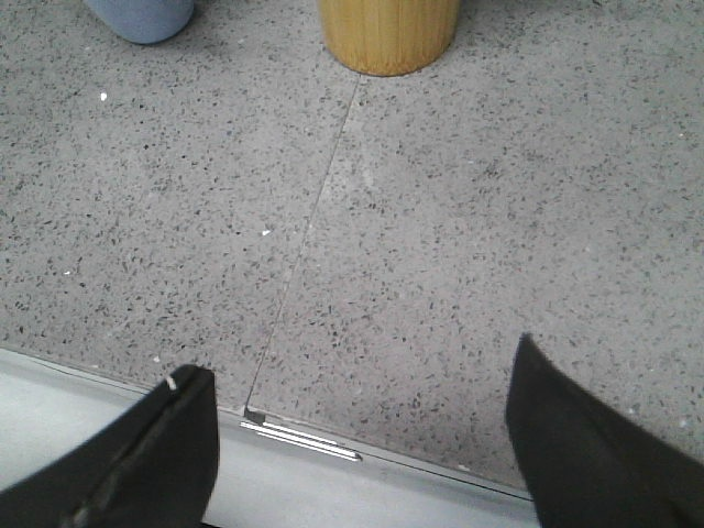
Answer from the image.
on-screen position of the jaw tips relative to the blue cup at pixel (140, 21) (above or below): Below
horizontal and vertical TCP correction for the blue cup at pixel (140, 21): Left 12.5 cm, up 8.4 cm
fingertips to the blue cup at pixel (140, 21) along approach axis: 24.4 cm
